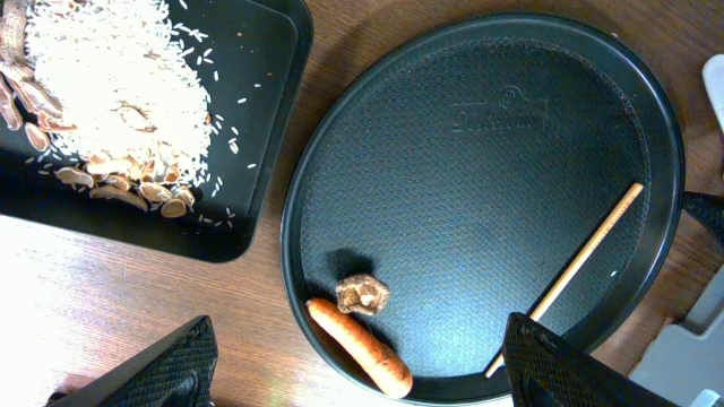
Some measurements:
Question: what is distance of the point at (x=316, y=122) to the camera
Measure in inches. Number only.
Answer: 11.1

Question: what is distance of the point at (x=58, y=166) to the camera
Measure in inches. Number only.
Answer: 10.2

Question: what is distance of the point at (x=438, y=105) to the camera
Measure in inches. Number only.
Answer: 11.3

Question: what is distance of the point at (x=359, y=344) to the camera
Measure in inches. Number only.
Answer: 12.7

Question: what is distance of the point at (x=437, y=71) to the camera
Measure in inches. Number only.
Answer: 11.0

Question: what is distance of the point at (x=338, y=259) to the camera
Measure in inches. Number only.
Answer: 12.5

